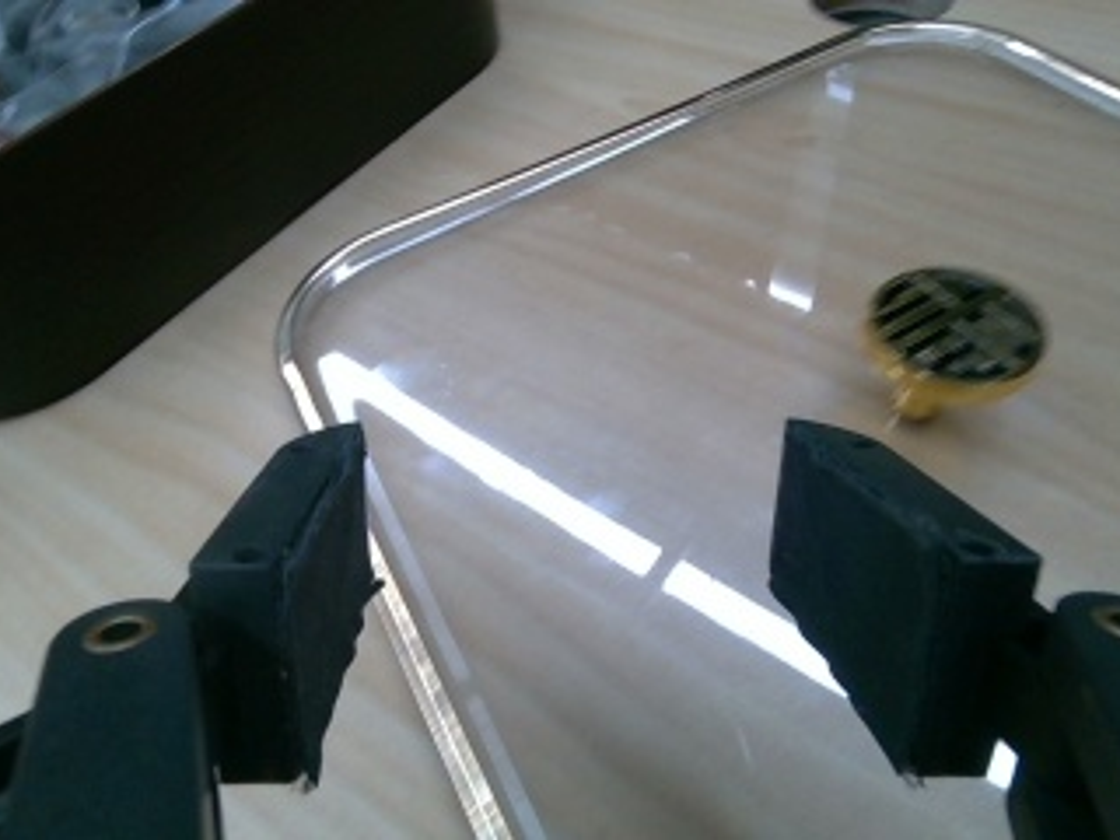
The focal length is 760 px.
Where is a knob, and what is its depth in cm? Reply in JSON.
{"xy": [960, 334], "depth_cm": 14.8}
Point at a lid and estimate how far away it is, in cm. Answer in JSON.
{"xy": [747, 351], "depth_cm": 18.9}
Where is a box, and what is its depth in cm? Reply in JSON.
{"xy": [120, 194], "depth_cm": 19.5}
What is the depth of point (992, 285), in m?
0.15
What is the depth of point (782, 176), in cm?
22.7
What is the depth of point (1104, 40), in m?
0.25
